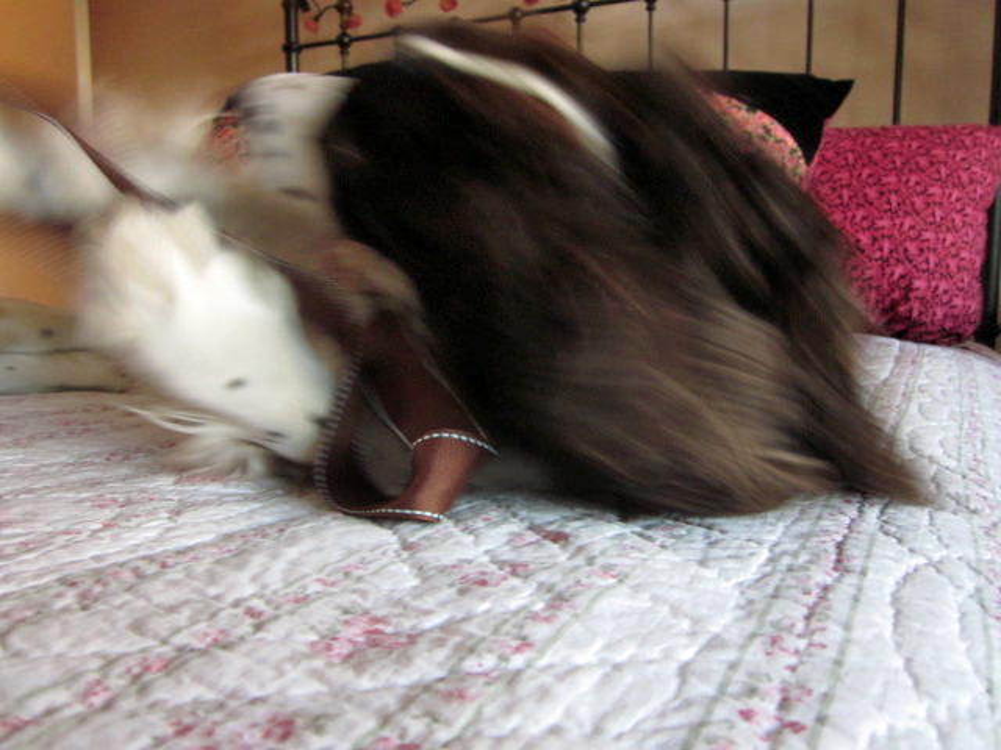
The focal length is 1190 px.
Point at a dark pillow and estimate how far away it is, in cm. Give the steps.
Pixel: (787, 100)
Endpoints: (703, 74), (832, 114)
Span in pixels = sqrt((832 - 703)^2 + (114 - 74)^2) = 135 px
Actual span: about 27.5 cm
Depth = focal length * actual span / span in pixels = 1190 * 27.5 / 135 = 242.4 cm
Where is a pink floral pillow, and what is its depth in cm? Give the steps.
Pixel: (762, 133)
Endpoints: (713, 92), (806, 169)
Span in pixels = sqrt((806 - 713)^2 + (169 - 92)^2) = 121 px
Actual span: about 19.1 cm
Depth = focal length * actual span / span in pixels = 1190 * 19.1 / 121 = 187.8 cm
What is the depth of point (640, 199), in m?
1.340
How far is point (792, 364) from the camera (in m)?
1.374
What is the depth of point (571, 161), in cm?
128.6
